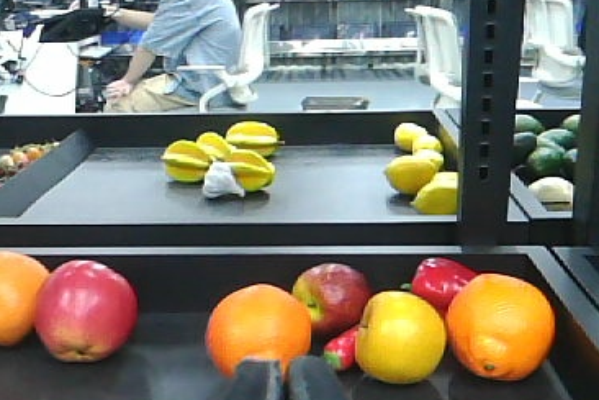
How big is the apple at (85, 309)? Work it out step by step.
True span: about 9.4 cm
Edge pixels: (85, 261), (85, 361)
Span in the image = 361 - 261 = 100 px
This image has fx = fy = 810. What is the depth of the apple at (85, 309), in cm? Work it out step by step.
Distance from the camera = focal length * true span / span in the image = 810 * 9.4 / 100 = 76.1 cm
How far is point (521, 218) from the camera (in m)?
0.96
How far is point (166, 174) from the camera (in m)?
1.46
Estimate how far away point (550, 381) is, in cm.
72.6
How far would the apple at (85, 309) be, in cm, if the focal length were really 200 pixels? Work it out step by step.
Distance from the camera = focal length * true span / span in the image = 200 * 9.4 / 100 = 18.8 cm
